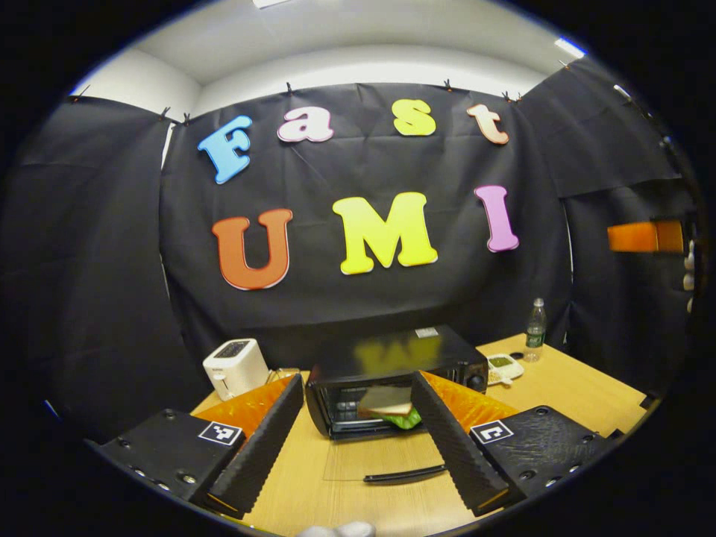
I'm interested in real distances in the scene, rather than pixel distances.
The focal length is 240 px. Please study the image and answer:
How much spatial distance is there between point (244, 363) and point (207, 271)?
430mm

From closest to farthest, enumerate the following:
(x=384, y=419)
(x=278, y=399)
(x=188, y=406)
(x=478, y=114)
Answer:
1. (x=278, y=399)
2. (x=384, y=419)
3. (x=188, y=406)
4. (x=478, y=114)

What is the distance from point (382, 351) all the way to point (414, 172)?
707 mm

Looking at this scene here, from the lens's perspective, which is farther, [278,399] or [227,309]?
[227,309]

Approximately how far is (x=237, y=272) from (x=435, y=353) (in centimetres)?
68.6

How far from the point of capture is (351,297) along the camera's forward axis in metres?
0.774

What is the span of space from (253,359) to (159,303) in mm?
463

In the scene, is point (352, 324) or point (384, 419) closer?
point (384, 419)

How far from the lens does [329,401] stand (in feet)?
1.250

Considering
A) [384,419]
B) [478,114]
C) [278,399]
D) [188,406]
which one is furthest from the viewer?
[478,114]

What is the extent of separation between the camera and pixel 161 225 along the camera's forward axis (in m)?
0.682

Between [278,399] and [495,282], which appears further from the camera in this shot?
[495,282]

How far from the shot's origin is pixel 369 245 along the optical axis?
2.577 ft

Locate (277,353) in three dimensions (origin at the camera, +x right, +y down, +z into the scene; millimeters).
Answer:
(-292, 344, 771)

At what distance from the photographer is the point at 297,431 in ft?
1.303

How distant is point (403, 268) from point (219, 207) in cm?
71.8

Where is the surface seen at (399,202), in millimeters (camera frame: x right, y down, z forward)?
(143, -261, 788)

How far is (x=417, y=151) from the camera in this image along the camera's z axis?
79.3 cm

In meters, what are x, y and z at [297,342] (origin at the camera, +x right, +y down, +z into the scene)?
(-0.209, 0.291, 0.771)

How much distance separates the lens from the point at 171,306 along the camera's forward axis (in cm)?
68.7

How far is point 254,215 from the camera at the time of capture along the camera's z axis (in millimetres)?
774

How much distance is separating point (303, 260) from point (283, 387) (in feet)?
2.209

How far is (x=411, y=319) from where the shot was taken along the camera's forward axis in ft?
2.575
